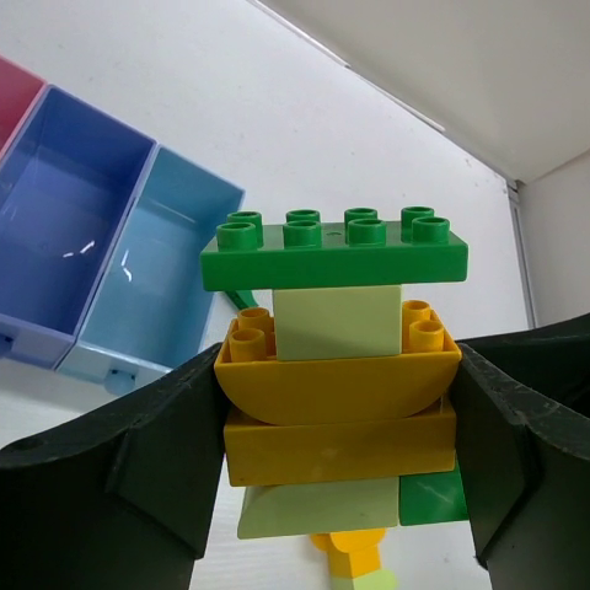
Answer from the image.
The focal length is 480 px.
Question: If this photo were flipped left-to-right, on which side would the light blue bin located at (x=146, y=322) appear, left or right? Format: JSON
Answer: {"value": "right"}

Question: If the hand sits mid-frame, which side of it, left or right, has less room to spare because of the purple-blue bin located at (x=42, y=226)? Format: JSON
Answer: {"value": "left"}

